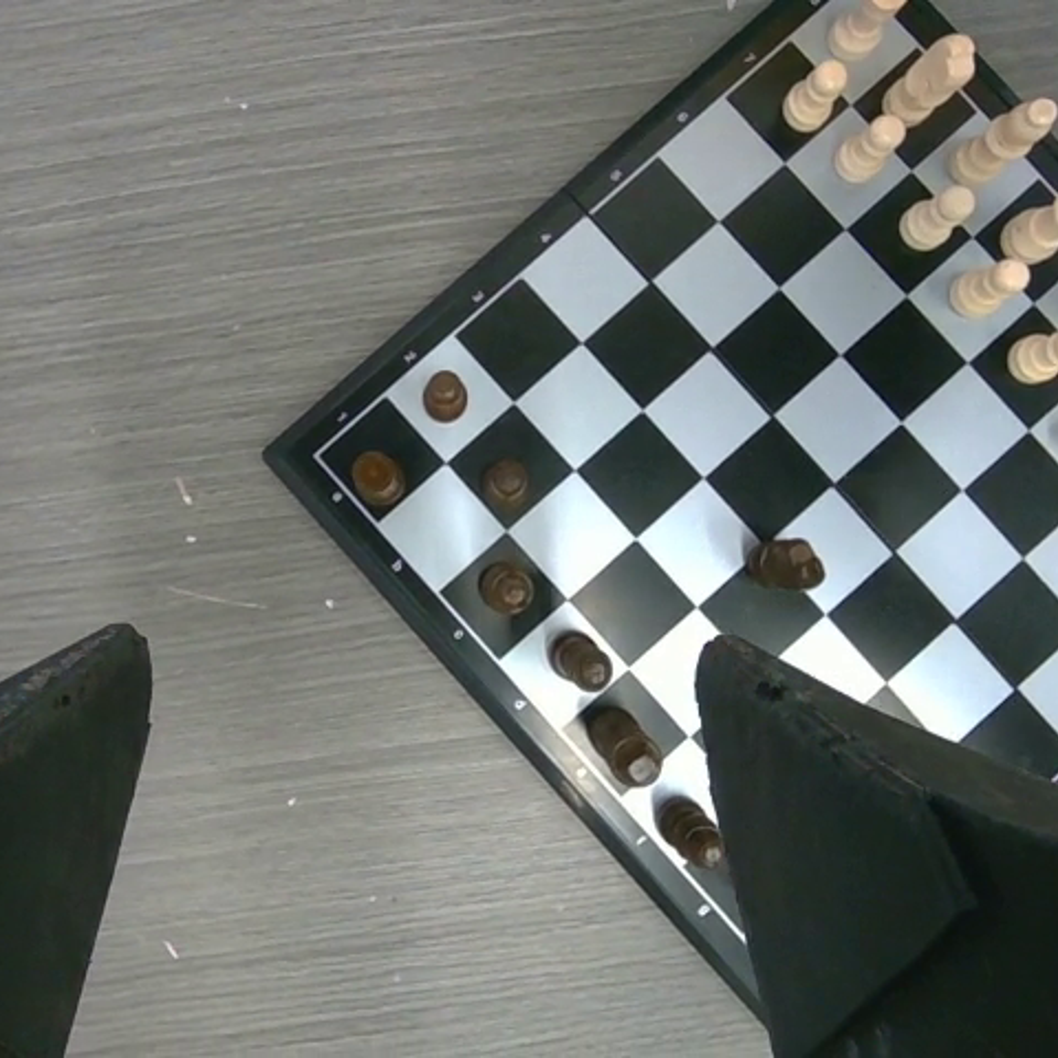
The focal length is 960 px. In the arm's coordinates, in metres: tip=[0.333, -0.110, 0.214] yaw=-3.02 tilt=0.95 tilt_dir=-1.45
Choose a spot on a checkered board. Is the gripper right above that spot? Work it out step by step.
Checkered board: pixel (737, 386)
Where the gripper would land: (429, 629)
Gap right in the image ~ 0.107 m
Gap up in the image ~ 0.084 m
Image right, in the arm's axes = (cos(yaw), sin(yaw)) = (cos(-3.02), sin(-3.02)) = (-0.993, -0.121)
Image up, in the arm's axes = (-sin(yaw), cos(yaw)) = (0.121, -0.993)
Move = gap right * image right + gap up * image up = 0.107 * (-0.993, -0.121) + 0.084 * (0.121, -0.993) = (-0.096, -0.096) m
Goal = tip + move = (0.333, -0.110) + (-0.096, -0.096) = (0.237, -0.206) m
Distance to move = sqrt((-0.096)**2 + (-0.096)**2) = 0.136 m
Lined up (within 0.02 m)? 0.136 >= 0.02, so no
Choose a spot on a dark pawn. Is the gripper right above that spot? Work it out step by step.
Dark pawn: pixel (783, 563)
Where the gripper would land: (429, 629)
Gap right in the image ~ 0.110 m
Gap up in the image ~ 0.021 m
Image right, in the arm's axes = (cos(yaw), sin(yaw)) = (cos(-3.02), sin(-3.02)) = (-0.993, -0.121)
Image up, in the arm's axes = (-sin(yaw), cos(yaw)) = (0.121, -0.993)
Move = gap right * image right + gap up * image up = 0.110 * (-0.993, -0.121) + 0.021 * (0.121, -0.993) = (-0.107, -0.034) m
Goal = tip + move = (0.333, -0.110) + (-0.107, -0.034) = (0.226, -0.144) m
Distance to move = sqrt((-0.107)**2 + (-0.034)**2) = 0.112 m
Lined up (within 0.02 m)? 0.112 >= 0.02, so no
